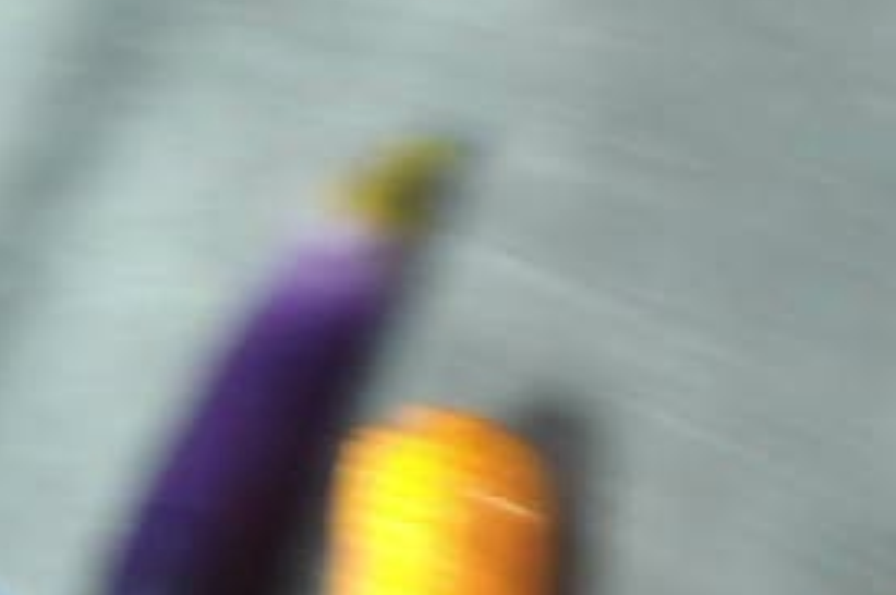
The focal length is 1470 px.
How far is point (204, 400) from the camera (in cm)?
43.0
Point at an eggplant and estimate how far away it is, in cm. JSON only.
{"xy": [246, 478], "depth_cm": 41.6}
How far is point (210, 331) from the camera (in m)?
0.48
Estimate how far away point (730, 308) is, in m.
0.37
